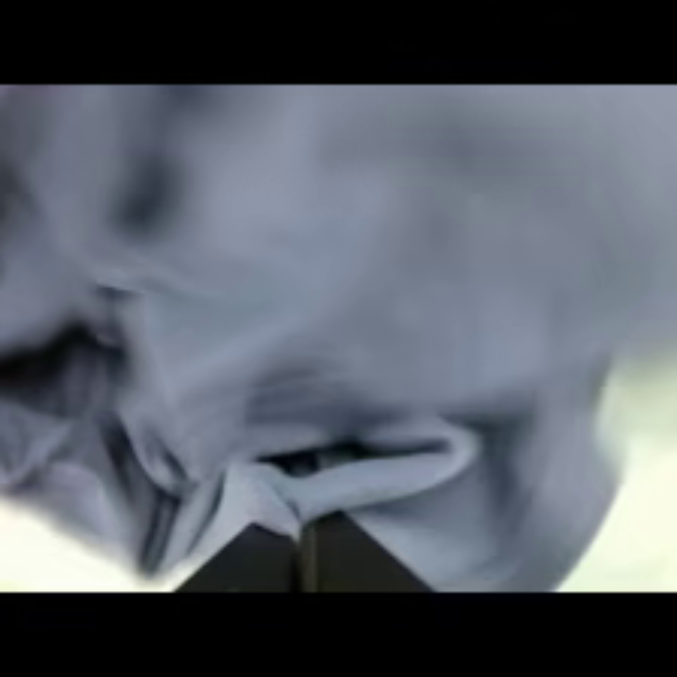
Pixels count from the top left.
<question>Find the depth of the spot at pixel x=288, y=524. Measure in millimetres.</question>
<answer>171</answer>
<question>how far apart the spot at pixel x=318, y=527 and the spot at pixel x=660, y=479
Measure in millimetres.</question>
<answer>118</answer>
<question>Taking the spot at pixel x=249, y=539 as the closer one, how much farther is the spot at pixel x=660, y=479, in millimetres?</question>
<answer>58</answer>
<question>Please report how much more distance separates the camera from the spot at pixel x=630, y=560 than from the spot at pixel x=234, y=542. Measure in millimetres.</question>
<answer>71</answer>
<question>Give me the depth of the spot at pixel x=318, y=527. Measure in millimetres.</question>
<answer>168</answer>
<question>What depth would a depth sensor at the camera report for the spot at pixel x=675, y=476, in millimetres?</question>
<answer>213</answer>
